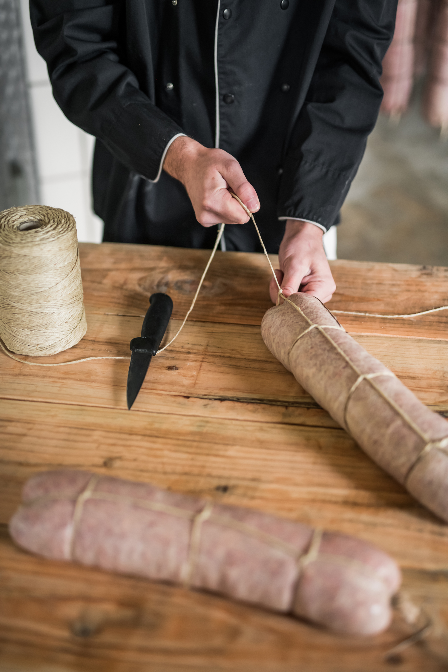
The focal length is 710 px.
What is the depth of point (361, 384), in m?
0.728
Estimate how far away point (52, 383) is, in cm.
80.4
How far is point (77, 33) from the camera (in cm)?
93.6
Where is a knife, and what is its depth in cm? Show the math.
Position in the image: (147, 342)
Opposite edges: (127, 408), (164, 295)
Span in pixels = √((164 − 127)² + (408 − 295)²) = 119 px
Physical span ≈ 14.0 cm
Distance from the camera = focal length × physical span / span in pixels = 710 × 14.0 / 119 = 83.5 cm
